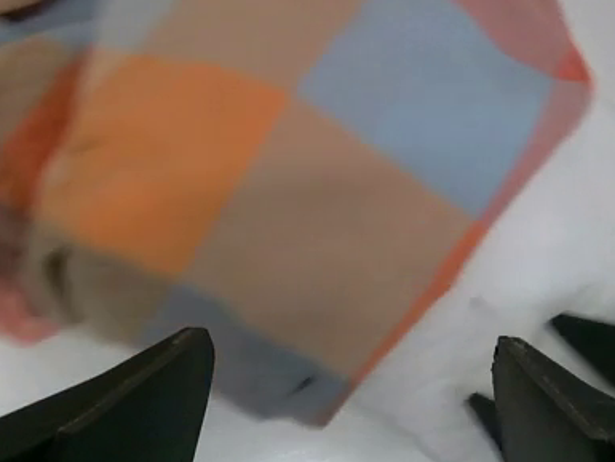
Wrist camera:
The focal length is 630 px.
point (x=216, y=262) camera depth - 11.5 inches.
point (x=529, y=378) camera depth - 4.4 inches.
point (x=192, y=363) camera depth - 5.4 inches.
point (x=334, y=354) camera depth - 12.2 inches.
